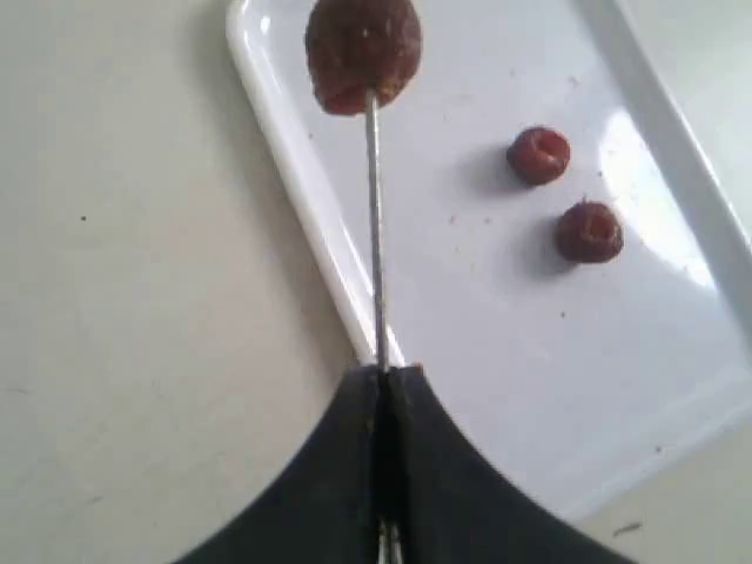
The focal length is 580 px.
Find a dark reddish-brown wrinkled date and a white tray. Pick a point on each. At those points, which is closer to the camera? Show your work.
Dark reddish-brown wrinkled date: pixel (361, 41), depth ≈ 10.4 cm
White tray: pixel (583, 375), depth ≈ 24.7 cm
Compare the depths: 10.4 < 24.7
Closer to the camera: dark reddish-brown wrinkled date
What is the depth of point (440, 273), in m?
0.243
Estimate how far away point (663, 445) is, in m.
0.246
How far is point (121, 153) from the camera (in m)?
0.227
